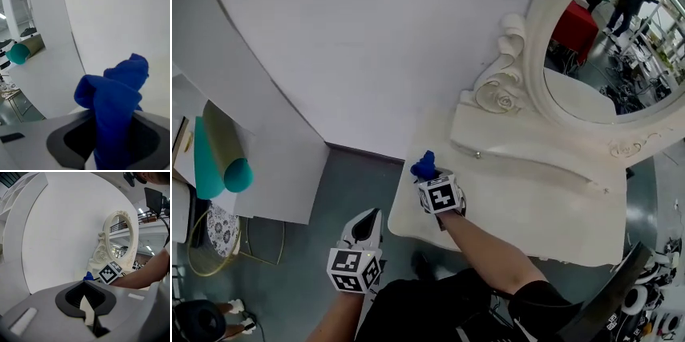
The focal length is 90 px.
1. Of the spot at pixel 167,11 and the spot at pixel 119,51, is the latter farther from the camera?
Yes
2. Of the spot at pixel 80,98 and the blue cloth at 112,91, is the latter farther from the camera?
No
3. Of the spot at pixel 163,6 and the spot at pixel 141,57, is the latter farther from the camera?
No
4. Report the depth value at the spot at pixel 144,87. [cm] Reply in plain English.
Along the camera's viewing axis, the spot at pixel 144,87 is 14.1 centimeters out.
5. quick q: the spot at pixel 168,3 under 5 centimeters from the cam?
No
